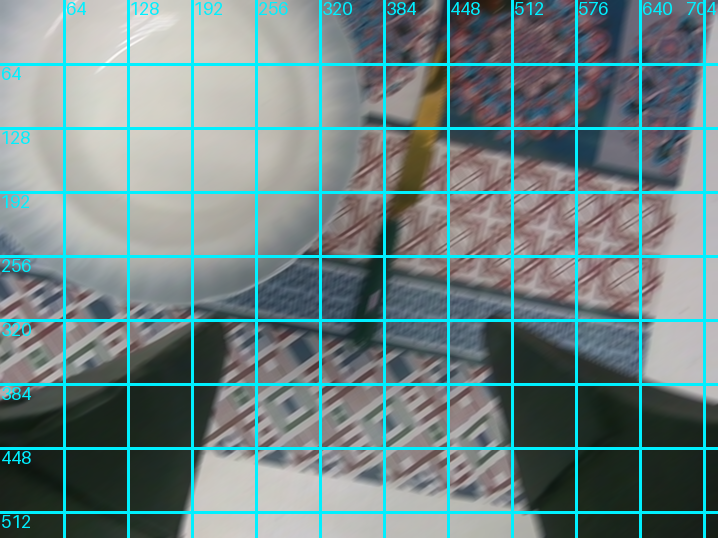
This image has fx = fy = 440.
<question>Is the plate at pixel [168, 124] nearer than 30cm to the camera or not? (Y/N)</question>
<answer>Y</answer>
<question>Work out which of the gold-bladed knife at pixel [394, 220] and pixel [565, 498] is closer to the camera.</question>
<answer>pixel [565, 498]</answer>
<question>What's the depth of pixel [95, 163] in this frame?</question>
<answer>about 25.2cm</answer>
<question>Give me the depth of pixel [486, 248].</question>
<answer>about 27.4cm</answer>
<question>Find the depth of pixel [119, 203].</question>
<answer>about 25.2cm</answer>
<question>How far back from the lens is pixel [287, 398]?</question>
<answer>about 27.0cm</answer>
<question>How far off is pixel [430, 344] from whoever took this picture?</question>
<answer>about 27.3cm</answer>
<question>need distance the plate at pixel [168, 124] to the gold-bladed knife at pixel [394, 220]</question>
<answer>about 14.5cm</answer>
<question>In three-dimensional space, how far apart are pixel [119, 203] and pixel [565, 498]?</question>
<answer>about 25.9cm</answer>
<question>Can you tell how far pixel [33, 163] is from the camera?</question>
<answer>about 23.1cm</answer>
